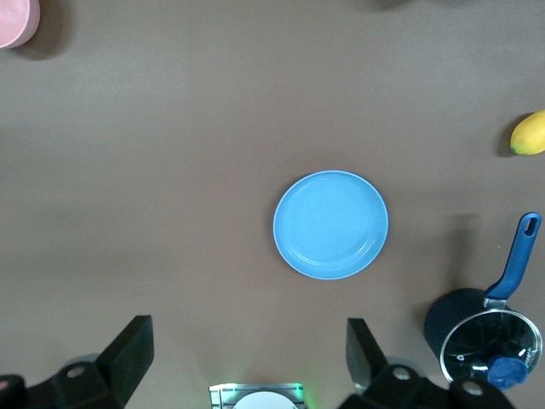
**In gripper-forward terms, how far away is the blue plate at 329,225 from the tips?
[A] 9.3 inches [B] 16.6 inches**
B

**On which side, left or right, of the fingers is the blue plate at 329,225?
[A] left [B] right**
B

